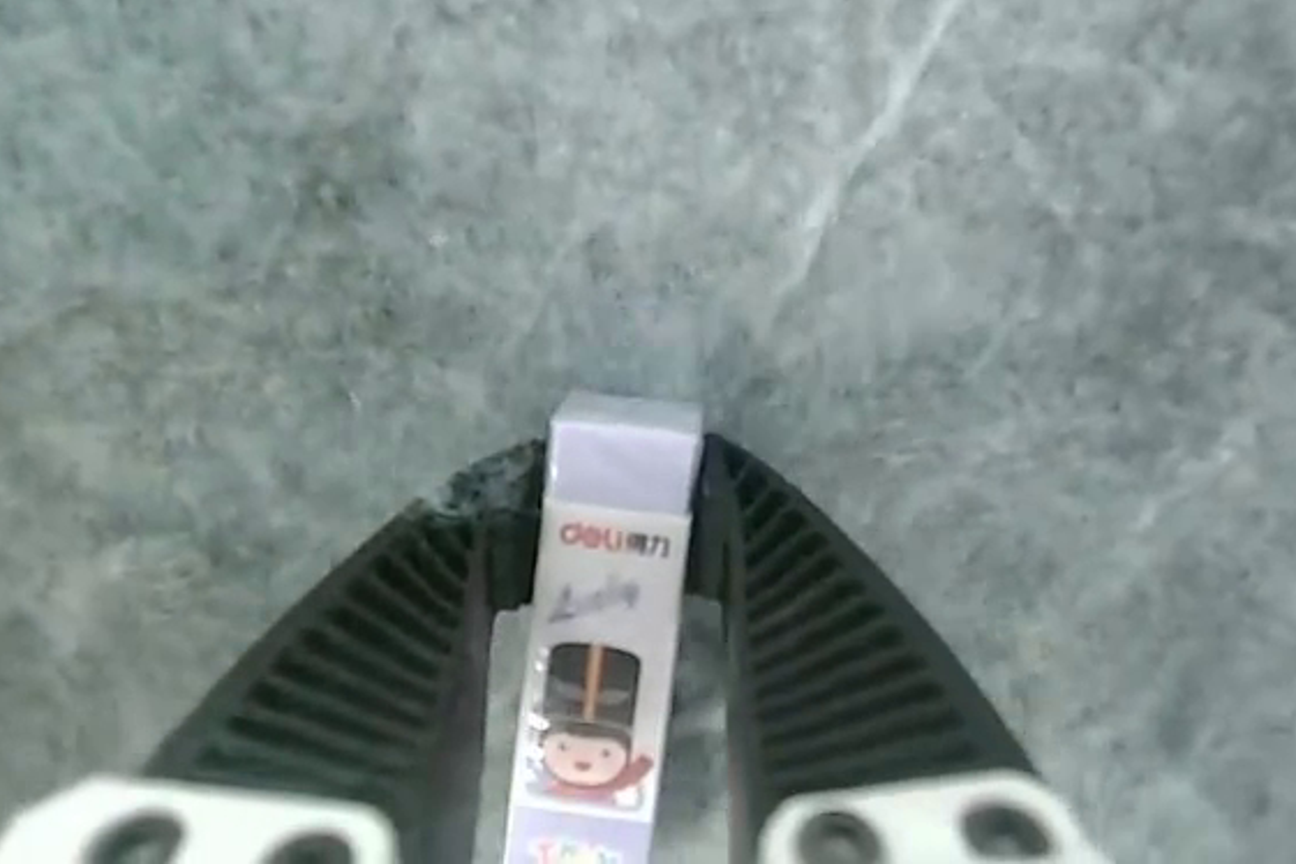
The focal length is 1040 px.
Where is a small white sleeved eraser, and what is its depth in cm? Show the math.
Pixel: (604, 611)
Endpoints: (532, 626), (679, 642)
Span in pixels = sqrt((679 - 532)^2 + (642 - 626)^2) = 148 px
Real span: about 1.7 cm
Depth = focal length * real span / span in pixels = 1040 * 1.7 / 148 = 11.9 cm
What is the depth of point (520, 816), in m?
0.127
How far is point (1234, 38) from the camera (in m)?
0.141
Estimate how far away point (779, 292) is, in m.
0.146
